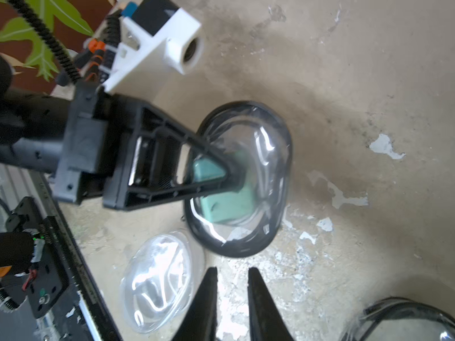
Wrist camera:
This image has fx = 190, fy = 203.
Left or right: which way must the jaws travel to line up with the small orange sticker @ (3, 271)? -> Left.
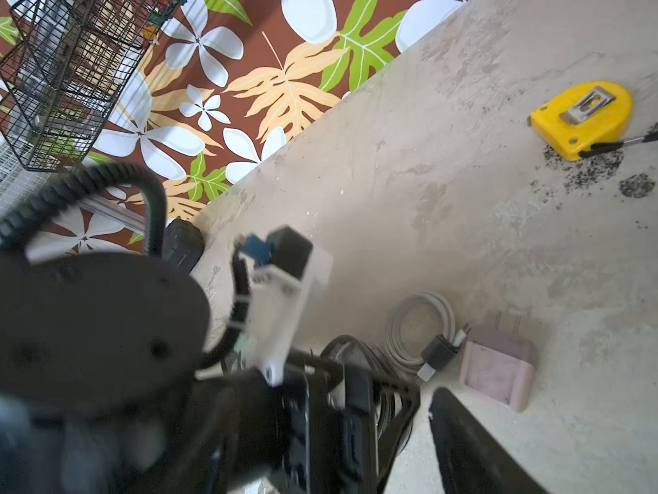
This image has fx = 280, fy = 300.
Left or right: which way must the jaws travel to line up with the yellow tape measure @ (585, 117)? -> Right.
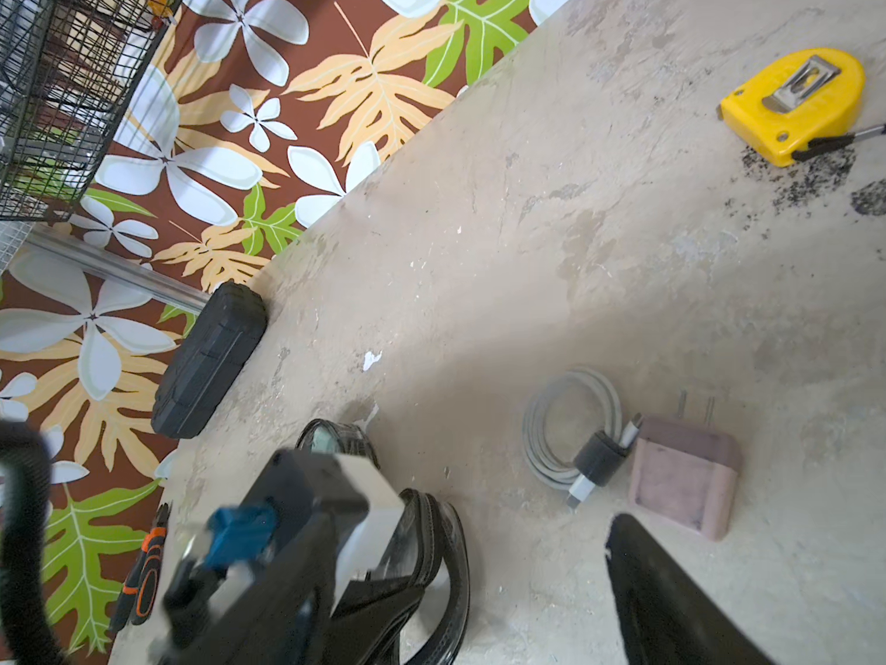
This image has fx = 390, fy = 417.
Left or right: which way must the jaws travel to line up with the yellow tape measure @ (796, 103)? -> Right.
